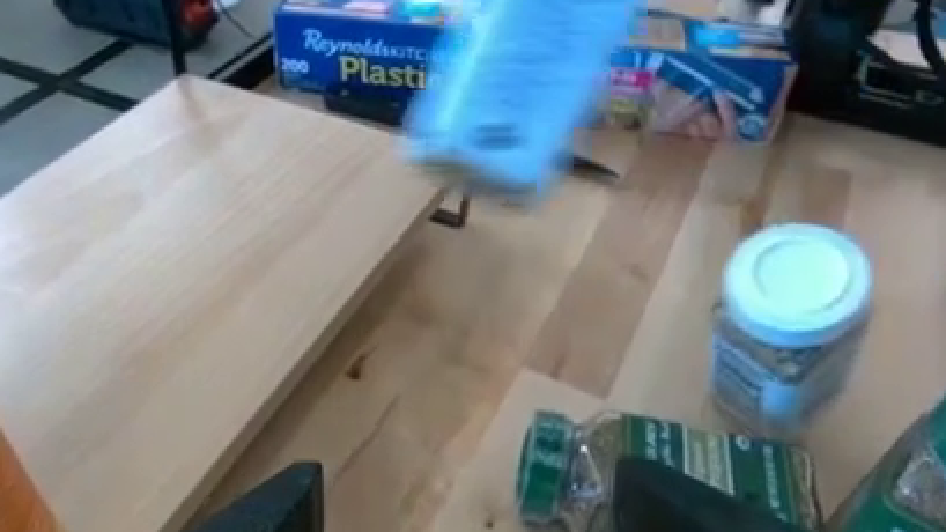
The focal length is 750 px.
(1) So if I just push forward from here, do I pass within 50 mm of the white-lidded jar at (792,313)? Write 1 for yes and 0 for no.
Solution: 0
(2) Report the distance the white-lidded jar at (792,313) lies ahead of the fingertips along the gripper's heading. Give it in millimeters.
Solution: 152 mm
